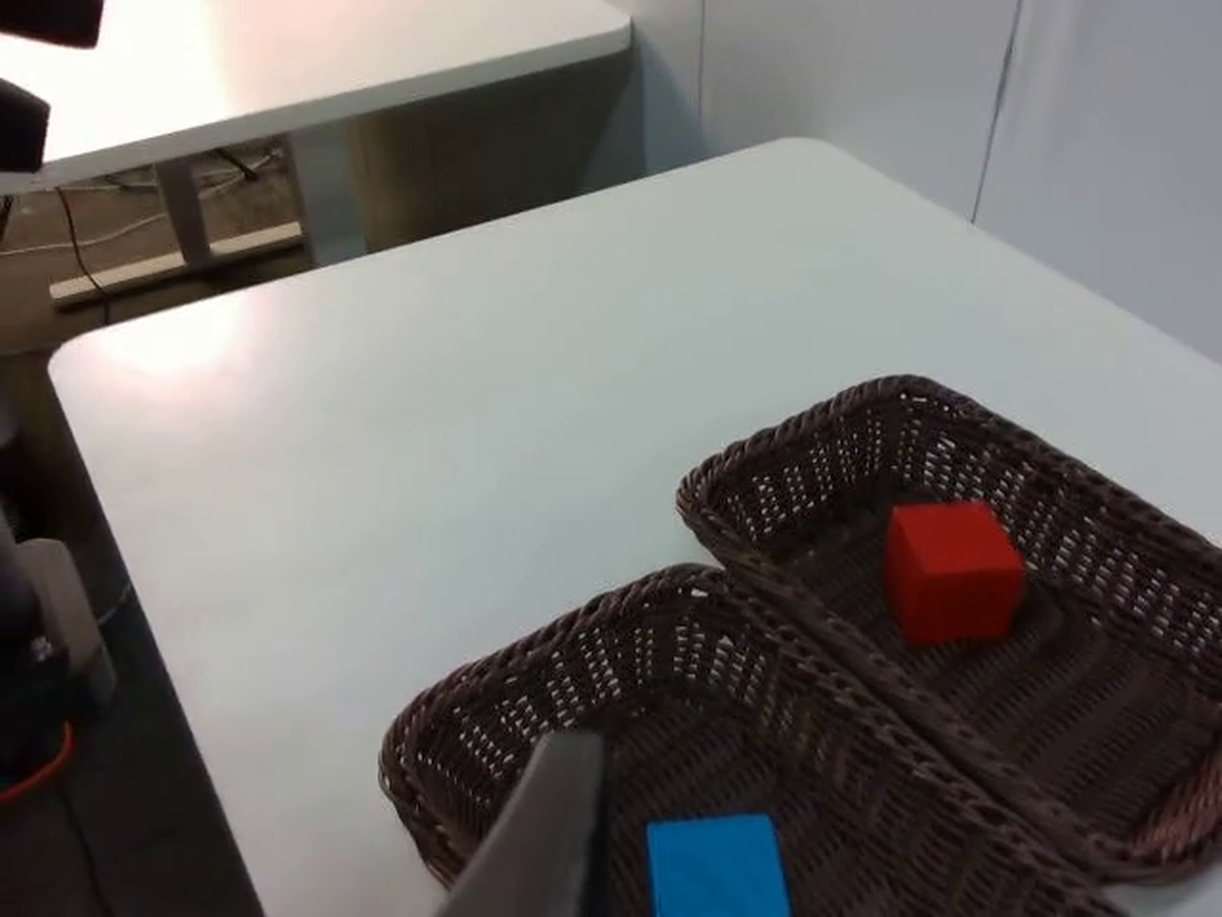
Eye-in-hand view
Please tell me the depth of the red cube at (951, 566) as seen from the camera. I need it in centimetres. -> Roughly 54.9 cm
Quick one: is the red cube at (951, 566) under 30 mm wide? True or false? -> False
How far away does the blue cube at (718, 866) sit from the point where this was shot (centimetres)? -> Roughly 43.7 cm
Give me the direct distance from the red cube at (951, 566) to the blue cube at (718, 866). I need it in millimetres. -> Roughly 195 mm
